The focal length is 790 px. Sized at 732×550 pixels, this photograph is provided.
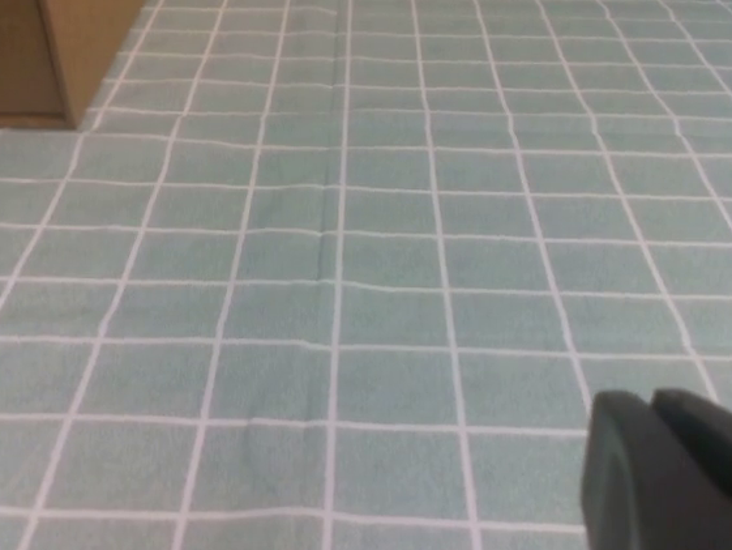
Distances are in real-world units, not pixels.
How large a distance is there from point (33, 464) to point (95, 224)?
138 mm

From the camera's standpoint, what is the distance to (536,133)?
44.3cm

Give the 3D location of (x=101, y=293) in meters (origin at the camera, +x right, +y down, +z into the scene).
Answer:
(-0.111, 0.008, 0.328)

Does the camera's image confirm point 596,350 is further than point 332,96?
No

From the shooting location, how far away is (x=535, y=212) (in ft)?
1.260

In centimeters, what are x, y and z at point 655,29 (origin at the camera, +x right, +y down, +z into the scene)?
(19.9, -16.9, 55.8)

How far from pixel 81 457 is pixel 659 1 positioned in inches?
20.76

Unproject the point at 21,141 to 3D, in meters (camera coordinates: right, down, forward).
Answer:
(-0.185, -0.071, 0.423)

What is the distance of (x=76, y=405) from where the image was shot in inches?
11.03

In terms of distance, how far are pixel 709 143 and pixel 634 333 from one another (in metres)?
0.173

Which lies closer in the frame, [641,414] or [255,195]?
[641,414]

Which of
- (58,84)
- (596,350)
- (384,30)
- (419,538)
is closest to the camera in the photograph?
(419,538)

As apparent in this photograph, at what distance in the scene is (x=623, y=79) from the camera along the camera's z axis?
49.9 cm

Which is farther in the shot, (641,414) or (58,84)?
(58,84)

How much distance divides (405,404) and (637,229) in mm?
159

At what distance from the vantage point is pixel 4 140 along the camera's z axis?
424mm

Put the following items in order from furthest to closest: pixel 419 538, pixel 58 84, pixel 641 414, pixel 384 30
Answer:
pixel 384 30, pixel 58 84, pixel 419 538, pixel 641 414

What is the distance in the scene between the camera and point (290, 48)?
522 mm

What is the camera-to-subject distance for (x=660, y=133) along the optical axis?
17.57 inches

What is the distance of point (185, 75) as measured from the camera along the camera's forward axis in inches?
19.28

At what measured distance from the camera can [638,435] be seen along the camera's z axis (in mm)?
89

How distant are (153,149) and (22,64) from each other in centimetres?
7.7

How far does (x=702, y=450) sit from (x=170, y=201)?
330 mm
